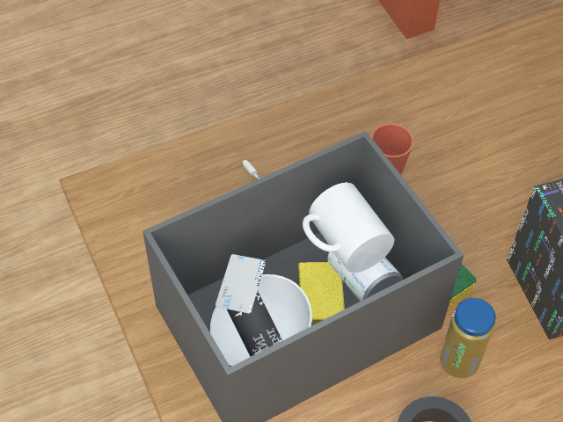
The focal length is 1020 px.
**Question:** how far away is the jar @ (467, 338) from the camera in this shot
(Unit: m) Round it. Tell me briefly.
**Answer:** Roughly 1.5 m.

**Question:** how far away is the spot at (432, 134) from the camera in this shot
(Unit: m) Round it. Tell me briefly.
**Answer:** Roughly 1.9 m.

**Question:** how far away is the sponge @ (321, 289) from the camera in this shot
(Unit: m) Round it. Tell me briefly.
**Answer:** Roughly 1.6 m.

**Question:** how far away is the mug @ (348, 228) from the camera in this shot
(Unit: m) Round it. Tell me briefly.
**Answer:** Roughly 1.5 m.

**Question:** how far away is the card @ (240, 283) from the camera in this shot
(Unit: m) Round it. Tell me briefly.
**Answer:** Roughly 1.5 m.

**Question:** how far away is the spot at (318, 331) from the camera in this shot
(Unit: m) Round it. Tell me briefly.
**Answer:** Roughly 1.4 m.

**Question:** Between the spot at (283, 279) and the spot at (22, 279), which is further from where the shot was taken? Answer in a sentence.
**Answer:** The more distant is the spot at (22, 279).

